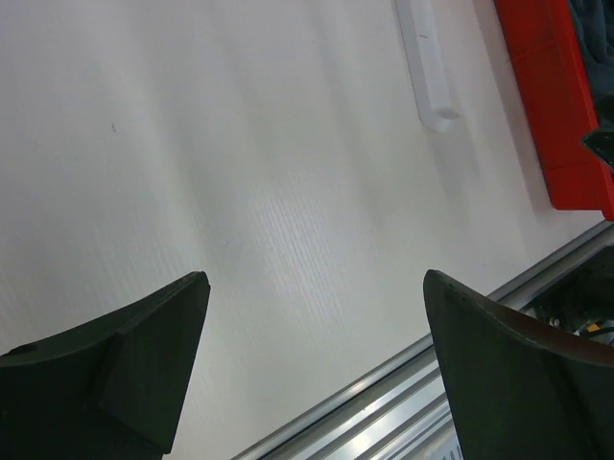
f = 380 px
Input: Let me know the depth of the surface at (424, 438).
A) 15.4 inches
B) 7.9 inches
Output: A
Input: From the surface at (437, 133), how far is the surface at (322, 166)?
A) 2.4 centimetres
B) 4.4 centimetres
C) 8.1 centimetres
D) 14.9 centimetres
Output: D
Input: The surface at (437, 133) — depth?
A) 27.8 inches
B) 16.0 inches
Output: B
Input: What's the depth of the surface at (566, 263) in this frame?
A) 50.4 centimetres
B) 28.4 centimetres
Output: A
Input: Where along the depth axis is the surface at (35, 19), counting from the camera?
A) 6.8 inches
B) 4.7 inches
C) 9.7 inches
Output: C
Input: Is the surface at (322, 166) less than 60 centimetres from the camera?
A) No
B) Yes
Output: B
